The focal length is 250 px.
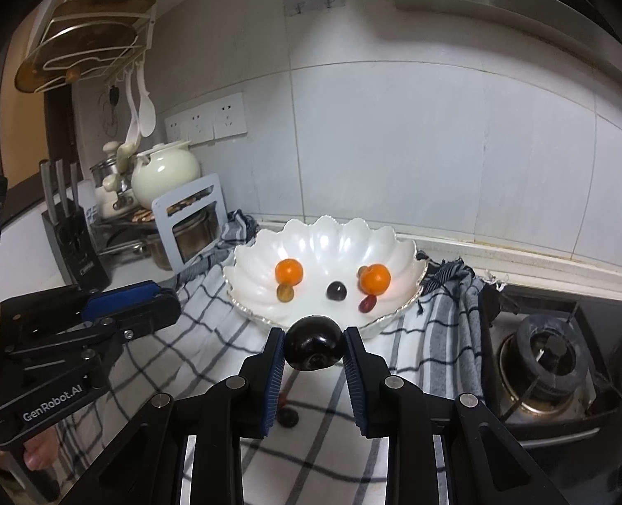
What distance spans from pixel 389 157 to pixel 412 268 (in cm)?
19.4

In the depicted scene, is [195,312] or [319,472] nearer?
[319,472]

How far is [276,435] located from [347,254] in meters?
0.320

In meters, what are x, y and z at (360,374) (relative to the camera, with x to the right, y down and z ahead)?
(0.018, 0.043, 0.083)

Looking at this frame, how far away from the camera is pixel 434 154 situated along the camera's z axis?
366 millimetres

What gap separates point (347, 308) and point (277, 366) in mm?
262

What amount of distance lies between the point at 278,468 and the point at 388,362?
16.7cm

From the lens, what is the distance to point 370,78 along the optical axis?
1.119 ft

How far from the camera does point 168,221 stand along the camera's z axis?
400 mm

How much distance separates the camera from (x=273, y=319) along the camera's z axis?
1.084ft

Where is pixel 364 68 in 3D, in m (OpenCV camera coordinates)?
(0.087, -0.307, 0.335)

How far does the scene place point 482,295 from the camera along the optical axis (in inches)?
10.65

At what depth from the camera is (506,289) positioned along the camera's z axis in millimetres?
335

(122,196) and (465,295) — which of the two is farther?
(122,196)

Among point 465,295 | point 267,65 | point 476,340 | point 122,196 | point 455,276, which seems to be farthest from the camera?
point 122,196

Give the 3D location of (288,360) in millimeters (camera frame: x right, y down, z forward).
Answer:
(-10, 50, 110)

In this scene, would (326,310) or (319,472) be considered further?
(326,310)

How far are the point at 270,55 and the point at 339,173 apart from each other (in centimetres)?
27.4

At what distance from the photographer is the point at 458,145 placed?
341 mm

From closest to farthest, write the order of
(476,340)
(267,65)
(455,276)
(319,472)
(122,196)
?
(319,472)
(476,340)
(455,276)
(267,65)
(122,196)

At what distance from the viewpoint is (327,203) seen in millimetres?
488

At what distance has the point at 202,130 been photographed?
19.44 inches

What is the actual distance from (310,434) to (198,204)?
1.468ft
